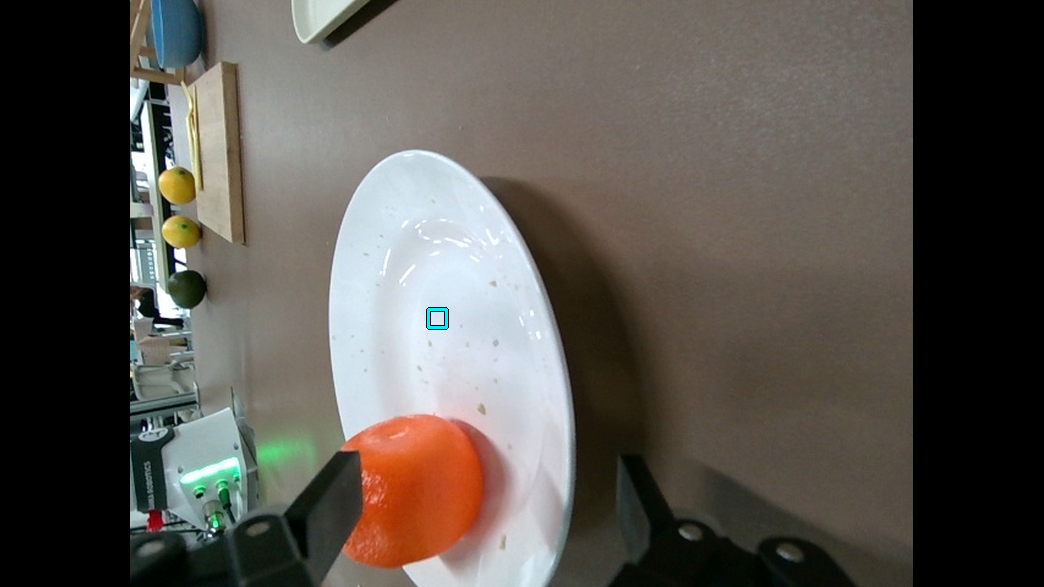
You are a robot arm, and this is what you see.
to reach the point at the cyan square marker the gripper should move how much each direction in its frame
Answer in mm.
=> 36 mm left, 35 mm up, 102 mm forward
